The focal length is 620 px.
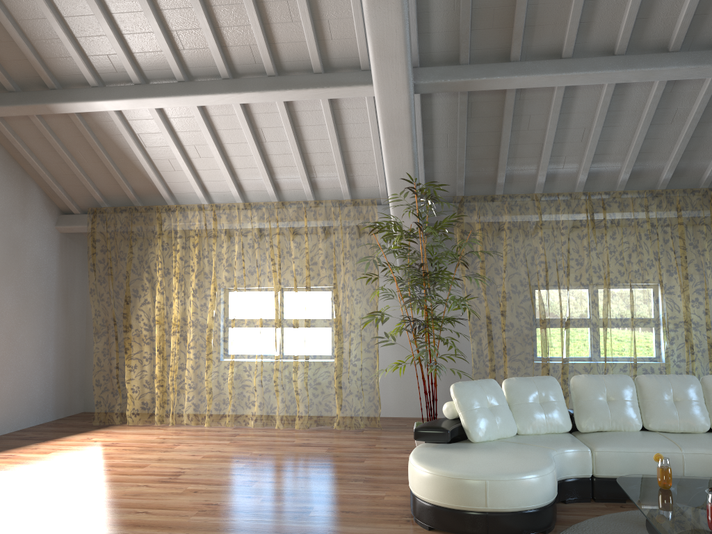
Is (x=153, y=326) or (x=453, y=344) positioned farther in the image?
(x=153, y=326)

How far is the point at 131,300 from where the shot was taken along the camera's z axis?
16631 millimetres

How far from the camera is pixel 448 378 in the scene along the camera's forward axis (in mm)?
7528

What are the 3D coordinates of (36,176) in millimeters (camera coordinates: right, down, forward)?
(-3710, -1054, 7160)

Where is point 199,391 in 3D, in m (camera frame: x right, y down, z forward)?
(-3.95, 3.13, 15.55)

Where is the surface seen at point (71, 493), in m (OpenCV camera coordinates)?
(-2.06, 1.64, 4.46)

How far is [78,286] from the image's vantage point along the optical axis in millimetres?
8084

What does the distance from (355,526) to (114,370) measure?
14428 millimetres

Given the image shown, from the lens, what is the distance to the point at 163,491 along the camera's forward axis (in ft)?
14.7

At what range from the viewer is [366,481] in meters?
4.72

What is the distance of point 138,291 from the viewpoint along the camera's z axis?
656 inches

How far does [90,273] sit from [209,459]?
43.6 feet

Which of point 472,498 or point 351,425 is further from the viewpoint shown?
point 351,425

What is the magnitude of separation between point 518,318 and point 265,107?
7830 mm

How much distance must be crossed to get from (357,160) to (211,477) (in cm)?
349

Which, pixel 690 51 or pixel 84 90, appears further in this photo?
pixel 84 90

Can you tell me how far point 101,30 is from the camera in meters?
5.30

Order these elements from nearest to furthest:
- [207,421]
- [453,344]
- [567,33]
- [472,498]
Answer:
[472,498], [567,33], [453,344], [207,421]

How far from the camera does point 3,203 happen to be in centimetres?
672

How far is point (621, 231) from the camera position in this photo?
38.4ft

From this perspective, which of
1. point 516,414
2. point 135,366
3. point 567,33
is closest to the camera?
point 516,414

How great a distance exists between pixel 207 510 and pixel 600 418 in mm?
2872

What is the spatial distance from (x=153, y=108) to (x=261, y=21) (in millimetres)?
1568
